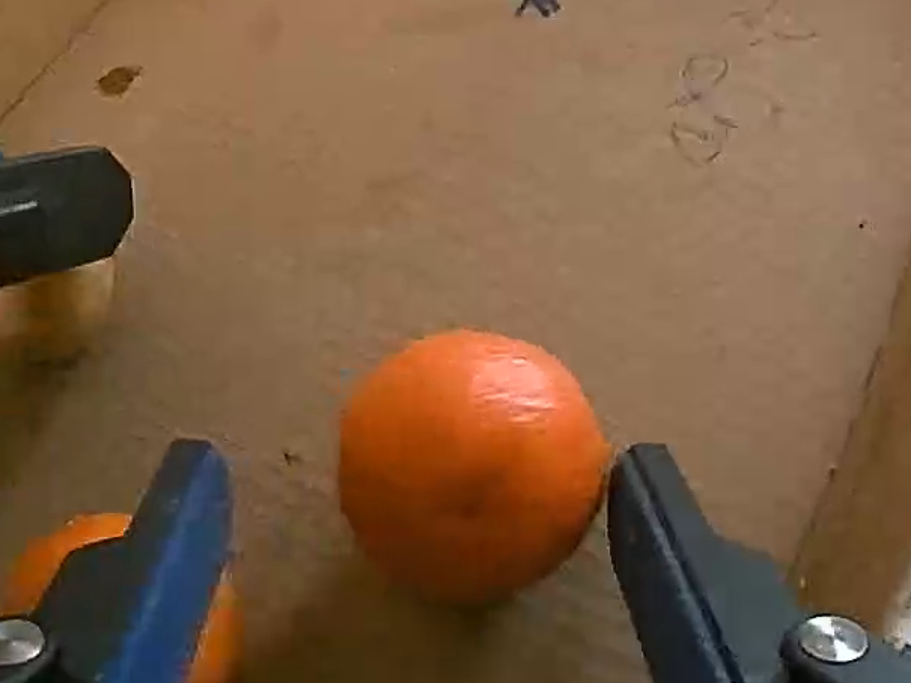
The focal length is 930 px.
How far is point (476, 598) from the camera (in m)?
0.117
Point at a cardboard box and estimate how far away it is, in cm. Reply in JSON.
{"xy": [594, 0], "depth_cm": 18.7}
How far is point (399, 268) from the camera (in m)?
0.163
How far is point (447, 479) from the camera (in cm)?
11.0
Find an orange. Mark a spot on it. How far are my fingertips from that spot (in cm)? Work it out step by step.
Where the fingertips would meet: pixel (420, 479), depth ≈ 12.9 cm
Orange: pixel (467, 449), depth ≈ 11.0 cm
Ahead = object depth − fingertip depth = 11.0 − 12.9 = -1.9 cm
Right of the fingertips ≈ 0.6 cm
Down from the fingertips ≈ -0.9 cm
Total distance = √(ahead² + right² + down²) = √((-1.9)² + 0.6² + (-0.9)²) = 2.2 cm
